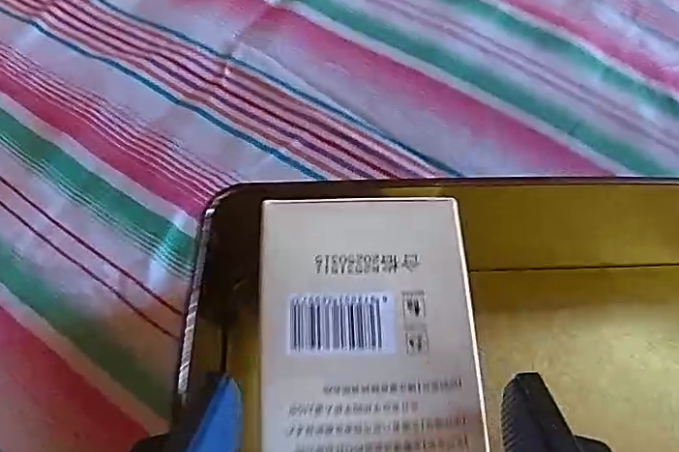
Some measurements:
With the barcode near [341, 324] as reference, camera depth of the striped cloth near [95, 34]: farther.
Horizontally in the image, the barcode near [341, 324] is, relative to the striped cloth near [95, 34], to the right.
Considering only the image's vertical axis, the way the barcode near [341, 324] lies from the striped cloth near [95, 34] is down.
